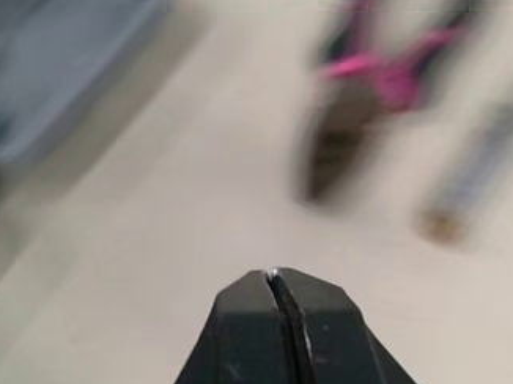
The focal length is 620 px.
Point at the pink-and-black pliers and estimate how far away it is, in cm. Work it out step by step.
Location: (376, 85)
Edge pixels: (333, 35), (436, 86)
Size in the image = sqrt((436 - 333)**2 + (86 - 35)**2) = 115 px
Real size ~ 4.9 cm
Distance from the camera = focal length * real size / size in the image = 620 * 4.9 / 115 = 26.4 cm
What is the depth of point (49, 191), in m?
0.246
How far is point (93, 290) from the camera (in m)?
0.231
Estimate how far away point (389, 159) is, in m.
0.246
